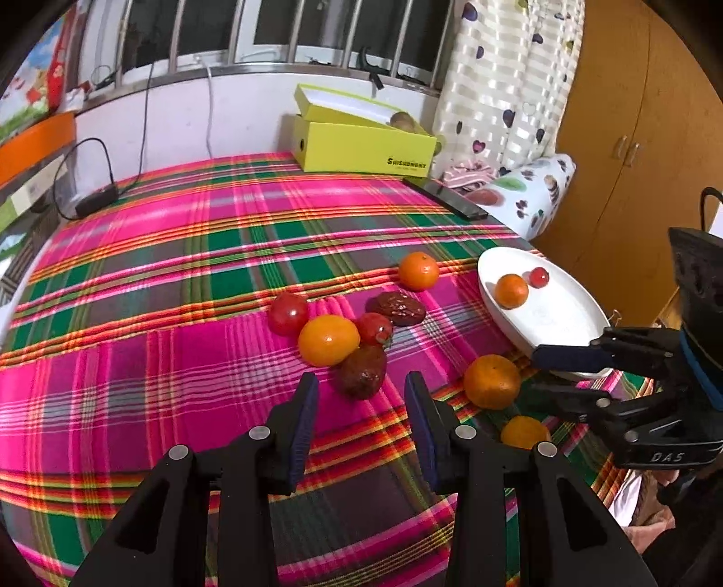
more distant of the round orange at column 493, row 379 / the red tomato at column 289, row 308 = red tomato
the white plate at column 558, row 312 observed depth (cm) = 26.8
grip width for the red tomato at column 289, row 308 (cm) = 2.8
